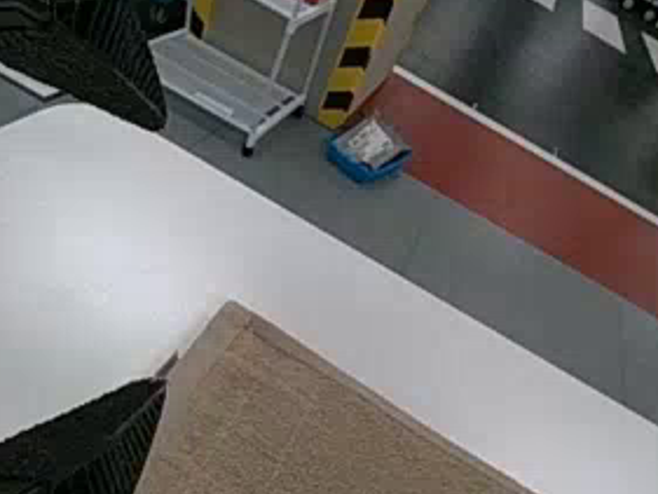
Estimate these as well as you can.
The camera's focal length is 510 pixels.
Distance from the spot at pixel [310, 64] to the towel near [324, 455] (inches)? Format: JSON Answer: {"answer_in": 71.9}
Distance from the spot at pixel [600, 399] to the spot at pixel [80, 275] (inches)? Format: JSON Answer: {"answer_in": 14.0}
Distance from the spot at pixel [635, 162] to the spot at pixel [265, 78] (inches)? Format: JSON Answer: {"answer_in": 99.6}
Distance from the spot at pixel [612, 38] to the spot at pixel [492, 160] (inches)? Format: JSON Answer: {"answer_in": 186.1}
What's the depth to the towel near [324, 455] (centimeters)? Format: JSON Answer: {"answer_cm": 25.2}
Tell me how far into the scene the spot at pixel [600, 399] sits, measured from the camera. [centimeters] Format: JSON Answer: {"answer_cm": 35.5}
